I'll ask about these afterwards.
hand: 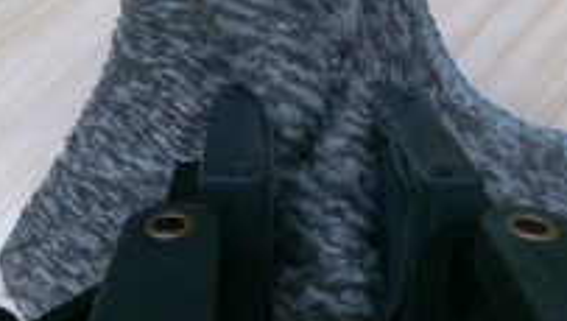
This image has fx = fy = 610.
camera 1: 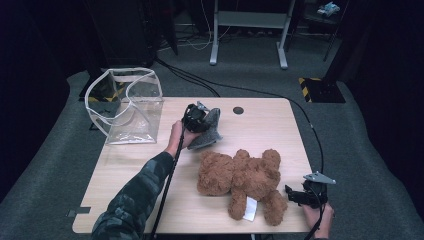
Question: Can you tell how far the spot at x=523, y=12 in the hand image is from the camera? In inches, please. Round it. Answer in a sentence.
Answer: The estimated depth of the spot at x=523, y=12 in the hand image from the camera is 8 inches.

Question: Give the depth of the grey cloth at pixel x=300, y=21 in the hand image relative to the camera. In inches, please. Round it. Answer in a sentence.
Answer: The scene depth at the grey cloth at pixel x=300, y=21 in the hand image is 4 inches.

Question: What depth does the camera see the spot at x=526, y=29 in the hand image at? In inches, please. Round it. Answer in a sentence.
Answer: The estimated depth of the spot at x=526, y=29 in the hand image from the camera is 8 inches.

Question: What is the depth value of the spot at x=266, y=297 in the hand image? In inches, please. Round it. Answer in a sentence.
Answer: The spot at x=266, y=297 in the hand image has a depth from the camera of 3 inches.

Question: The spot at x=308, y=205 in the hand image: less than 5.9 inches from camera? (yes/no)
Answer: Yes.

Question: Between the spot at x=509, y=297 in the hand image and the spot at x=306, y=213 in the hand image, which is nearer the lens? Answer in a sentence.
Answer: Of the spot at x=306, y=213 in the hand image and the spot at x=509, y=297 in the hand image, the camera is closer to the spot at x=509, y=297 in the hand image.

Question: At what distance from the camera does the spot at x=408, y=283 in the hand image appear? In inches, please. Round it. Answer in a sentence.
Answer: The distance from the camera to the spot at x=408, y=283 in the hand image comes out to 3 inches.

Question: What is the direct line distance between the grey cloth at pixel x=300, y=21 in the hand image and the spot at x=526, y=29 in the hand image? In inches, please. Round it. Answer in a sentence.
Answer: A string stretched from the grey cloth at pixel x=300, y=21 in the hand image to the spot at x=526, y=29 in the hand image would measure 5 inches.

